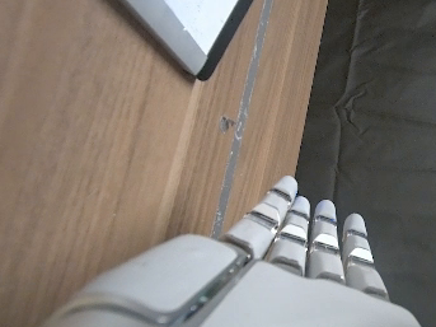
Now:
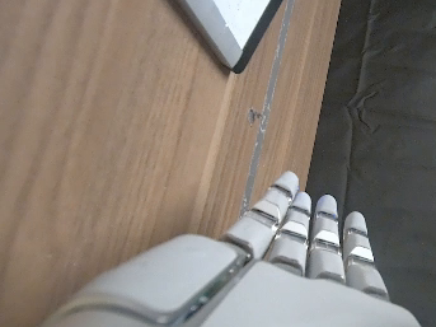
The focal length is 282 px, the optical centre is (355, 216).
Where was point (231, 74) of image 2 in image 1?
[197, 81]
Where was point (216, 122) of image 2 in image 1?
[180, 135]
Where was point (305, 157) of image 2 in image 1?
[290, 161]
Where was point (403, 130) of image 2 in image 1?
[393, 131]
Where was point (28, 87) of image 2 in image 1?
out of view
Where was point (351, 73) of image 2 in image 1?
[339, 71]
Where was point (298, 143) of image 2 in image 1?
[281, 147]
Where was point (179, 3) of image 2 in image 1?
[124, 5]
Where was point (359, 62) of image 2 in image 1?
[347, 61]
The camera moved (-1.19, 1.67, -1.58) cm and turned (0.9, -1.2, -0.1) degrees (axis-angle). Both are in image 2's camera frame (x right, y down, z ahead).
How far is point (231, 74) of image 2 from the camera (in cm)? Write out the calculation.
In image 1: (197, 81)
Lens distortion: small, but non-square pixels can throw off triangulation
Depth by eye ≈ 23.0 cm
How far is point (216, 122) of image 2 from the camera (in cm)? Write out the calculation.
In image 1: (180, 135)
Lens distortion: small, but non-square pixels can throw off triangulation
Depth by eye ≈ 21.7 cm
